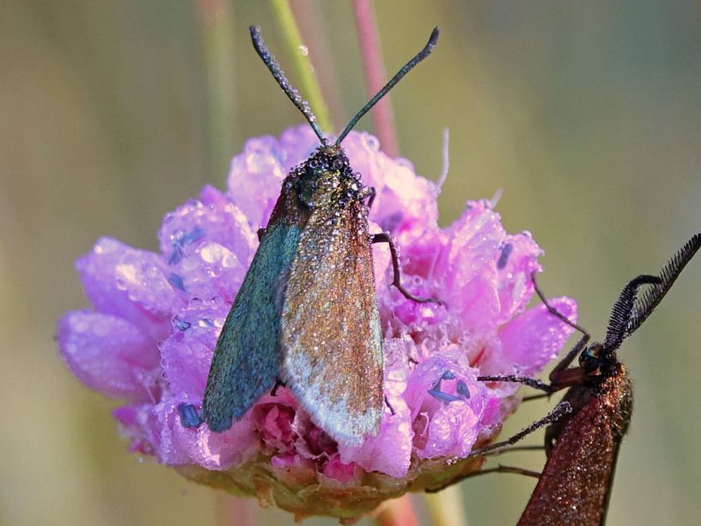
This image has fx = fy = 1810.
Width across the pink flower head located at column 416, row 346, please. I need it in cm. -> 2.0 cm
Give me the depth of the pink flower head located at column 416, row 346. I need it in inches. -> 2.8 in
